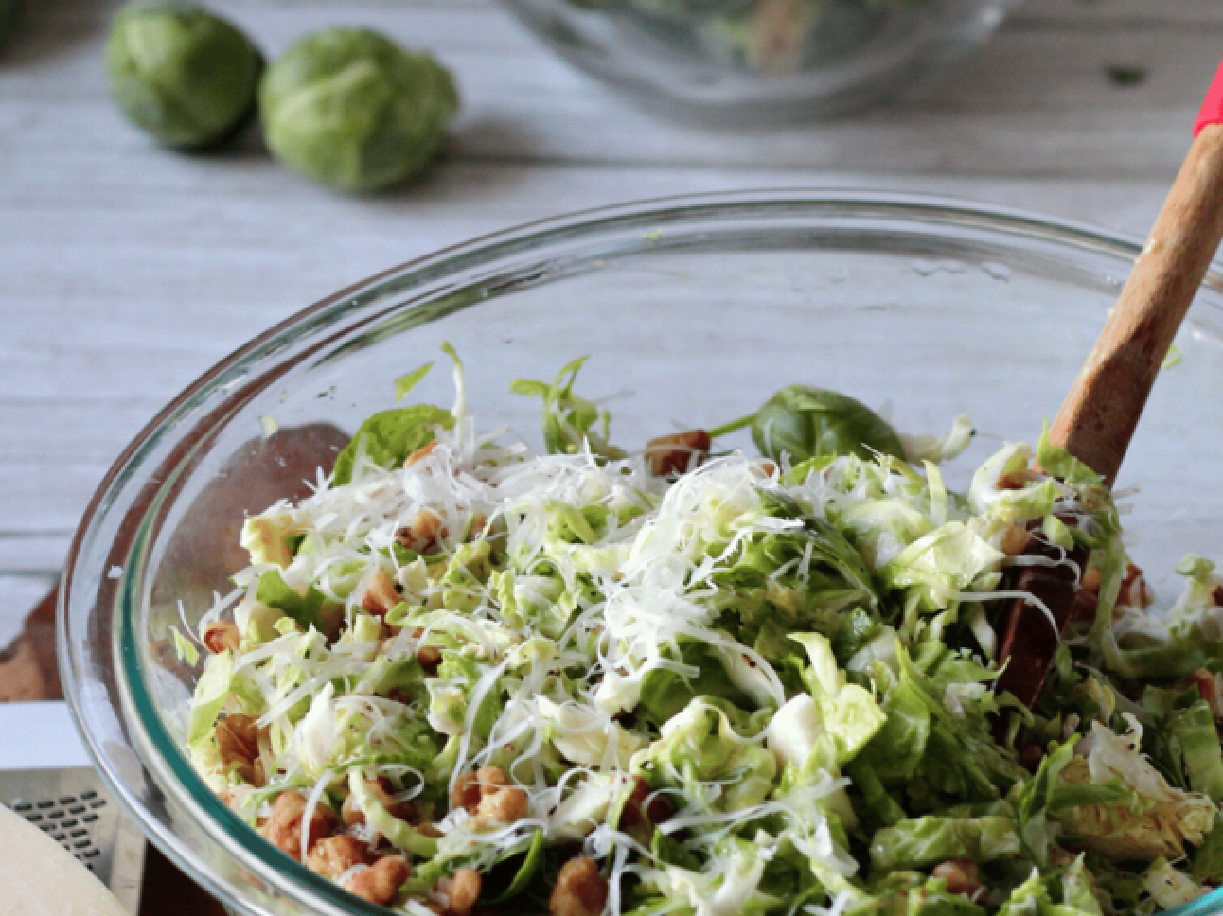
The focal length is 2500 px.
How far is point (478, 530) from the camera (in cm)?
44.1
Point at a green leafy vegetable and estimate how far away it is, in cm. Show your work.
Position in the image: (820, 426)
Endpoints: (754, 419), (898, 436)
Apparent size = √((898 - 754)² + (436 - 419)²) = 145 px
Real size ≈ 2.7 cm
Distance from the camera = focal length × real size / apparent size = 2500 × 2.7 / 145 = 46.6 cm
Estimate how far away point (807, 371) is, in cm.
50.6
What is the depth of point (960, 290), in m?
0.493
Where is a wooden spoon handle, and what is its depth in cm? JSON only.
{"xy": [1153, 301], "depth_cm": 44.5}
